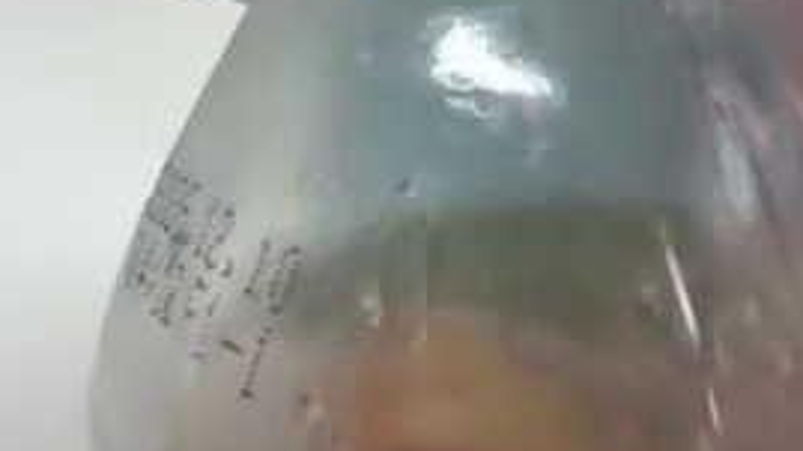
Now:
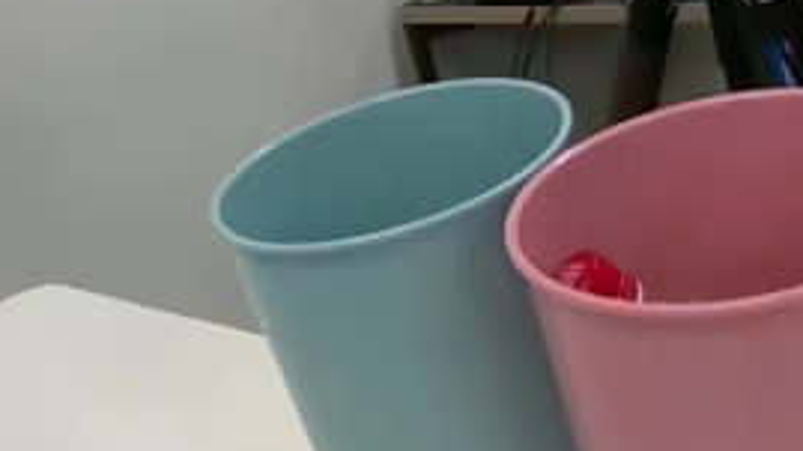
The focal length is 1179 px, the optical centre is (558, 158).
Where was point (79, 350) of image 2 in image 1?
out of view
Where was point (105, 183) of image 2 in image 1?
out of view
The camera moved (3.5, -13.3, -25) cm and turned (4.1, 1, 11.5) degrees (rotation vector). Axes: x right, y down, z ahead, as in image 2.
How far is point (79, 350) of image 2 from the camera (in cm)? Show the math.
Same point in image 1: out of view, so can't triangulate
Depth ≈ 90.2 cm
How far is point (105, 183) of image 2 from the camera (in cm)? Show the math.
Same point in image 1: out of view, so can't triangulate
Depth ≈ 163.6 cm
